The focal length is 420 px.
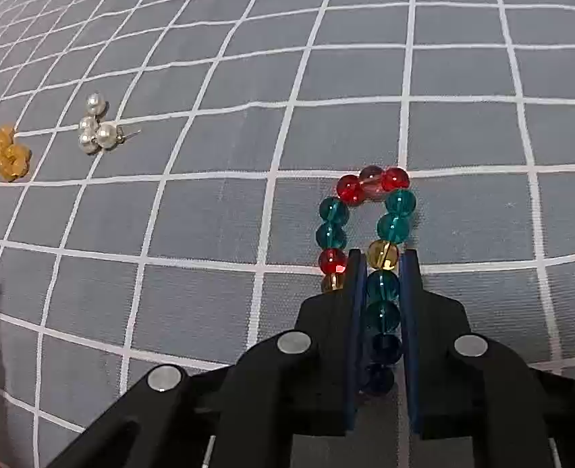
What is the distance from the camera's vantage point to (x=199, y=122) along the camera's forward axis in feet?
0.608

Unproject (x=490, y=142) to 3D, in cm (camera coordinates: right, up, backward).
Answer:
(7.8, 3.4, -14.3)

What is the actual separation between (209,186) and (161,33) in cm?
12.9

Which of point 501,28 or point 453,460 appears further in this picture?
point 501,28

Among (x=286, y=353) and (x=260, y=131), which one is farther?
(x=260, y=131)

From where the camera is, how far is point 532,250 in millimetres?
123

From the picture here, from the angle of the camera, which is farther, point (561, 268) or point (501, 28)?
point (501, 28)

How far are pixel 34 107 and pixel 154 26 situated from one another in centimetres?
10.0

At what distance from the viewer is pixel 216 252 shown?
0.155 meters

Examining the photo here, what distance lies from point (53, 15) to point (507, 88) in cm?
36.9

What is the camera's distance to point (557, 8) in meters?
0.165

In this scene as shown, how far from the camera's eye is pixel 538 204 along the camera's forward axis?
0.419 ft

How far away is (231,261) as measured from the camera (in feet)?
0.498

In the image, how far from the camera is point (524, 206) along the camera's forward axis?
0.425 ft

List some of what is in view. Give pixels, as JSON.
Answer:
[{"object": "multicoloured glass-bead bracelet", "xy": [384, 296]}]

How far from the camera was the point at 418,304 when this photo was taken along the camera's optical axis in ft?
0.283

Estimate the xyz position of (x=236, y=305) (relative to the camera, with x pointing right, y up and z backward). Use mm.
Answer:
(-18, -25, -145)

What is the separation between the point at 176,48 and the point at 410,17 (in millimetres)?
133
